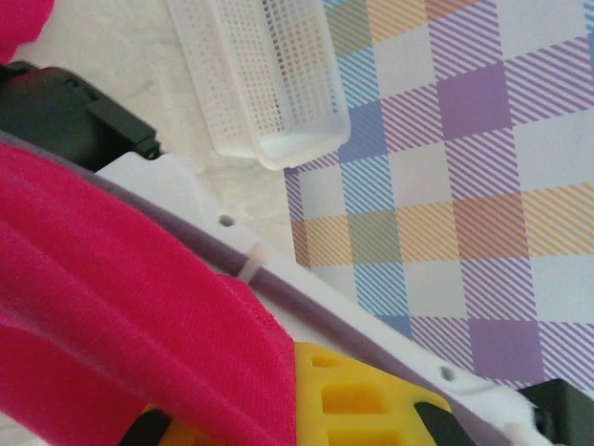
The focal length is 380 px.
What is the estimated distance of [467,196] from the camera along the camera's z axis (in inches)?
21.26

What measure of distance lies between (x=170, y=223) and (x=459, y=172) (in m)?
0.51

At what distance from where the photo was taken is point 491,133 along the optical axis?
20.29 inches

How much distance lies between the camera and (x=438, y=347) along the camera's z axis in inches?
22.95

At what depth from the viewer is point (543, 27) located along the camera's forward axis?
0.47 meters

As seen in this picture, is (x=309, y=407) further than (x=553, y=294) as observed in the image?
No

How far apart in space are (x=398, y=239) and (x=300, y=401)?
0.56 metres

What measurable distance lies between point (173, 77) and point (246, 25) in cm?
19.3

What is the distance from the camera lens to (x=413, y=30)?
561mm

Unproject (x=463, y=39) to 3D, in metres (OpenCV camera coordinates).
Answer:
(0.234, -0.257, 0.524)

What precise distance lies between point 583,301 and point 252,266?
0.53 metres

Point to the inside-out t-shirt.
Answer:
[104,307]

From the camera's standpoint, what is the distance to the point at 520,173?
500 mm

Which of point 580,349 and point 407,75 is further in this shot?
point 407,75

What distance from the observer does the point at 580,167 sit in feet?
1.52

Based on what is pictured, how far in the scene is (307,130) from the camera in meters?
0.63

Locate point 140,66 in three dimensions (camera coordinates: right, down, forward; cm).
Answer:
(-18.4, -18.4, 43.5)

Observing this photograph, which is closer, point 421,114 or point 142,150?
point 142,150

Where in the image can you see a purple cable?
(301, 305)
